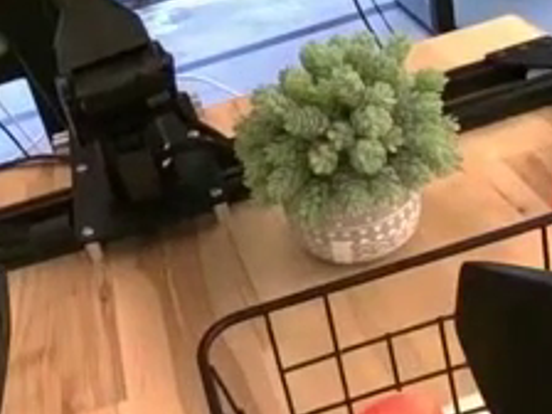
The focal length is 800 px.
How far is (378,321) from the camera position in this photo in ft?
1.667

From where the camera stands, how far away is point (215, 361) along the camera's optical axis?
1.654 feet

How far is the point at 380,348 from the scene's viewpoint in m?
0.488

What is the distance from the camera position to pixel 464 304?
0.108 m

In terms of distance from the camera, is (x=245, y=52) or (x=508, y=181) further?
(x=245, y=52)

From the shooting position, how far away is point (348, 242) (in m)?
0.530

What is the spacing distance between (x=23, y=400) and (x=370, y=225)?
0.251m

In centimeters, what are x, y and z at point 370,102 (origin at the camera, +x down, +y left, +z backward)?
(-6.5, -5.6, -49.6)

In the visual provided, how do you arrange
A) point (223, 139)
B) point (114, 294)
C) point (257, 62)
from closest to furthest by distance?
point (114, 294) → point (223, 139) → point (257, 62)

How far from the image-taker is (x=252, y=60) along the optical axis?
296.6 centimetres

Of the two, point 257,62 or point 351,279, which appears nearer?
point 351,279

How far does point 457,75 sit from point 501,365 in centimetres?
65.7

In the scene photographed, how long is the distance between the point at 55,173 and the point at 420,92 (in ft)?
1.228

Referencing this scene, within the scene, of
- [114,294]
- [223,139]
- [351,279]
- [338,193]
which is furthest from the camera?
[223,139]

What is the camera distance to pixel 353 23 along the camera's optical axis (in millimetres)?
3059

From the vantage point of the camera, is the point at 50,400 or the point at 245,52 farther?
the point at 245,52

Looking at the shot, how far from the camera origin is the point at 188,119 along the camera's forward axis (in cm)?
64.7

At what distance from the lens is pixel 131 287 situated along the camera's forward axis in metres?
0.582

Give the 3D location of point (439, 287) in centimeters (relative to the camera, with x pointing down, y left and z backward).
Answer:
(4.9, -10.0, -52.3)

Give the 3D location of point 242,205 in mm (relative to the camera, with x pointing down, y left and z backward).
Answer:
(-2, 29, -642)

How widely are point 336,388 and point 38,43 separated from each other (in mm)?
625

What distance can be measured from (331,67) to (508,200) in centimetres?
17.1

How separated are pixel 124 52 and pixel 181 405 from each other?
26.2 centimetres
